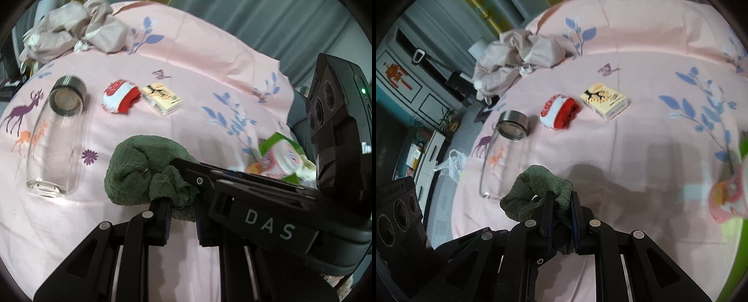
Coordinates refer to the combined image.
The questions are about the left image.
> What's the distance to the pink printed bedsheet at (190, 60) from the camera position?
It's about 44.3 cm away.
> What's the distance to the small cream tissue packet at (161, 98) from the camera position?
It's about 24.8 cm away.
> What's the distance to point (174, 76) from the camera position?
It's about 36.0 cm away.
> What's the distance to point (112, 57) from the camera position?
It's about 29.5 cm away.
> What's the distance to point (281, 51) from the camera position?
It's about 76.2 cm away.
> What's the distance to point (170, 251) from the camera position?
It's about 14.0 cm away.
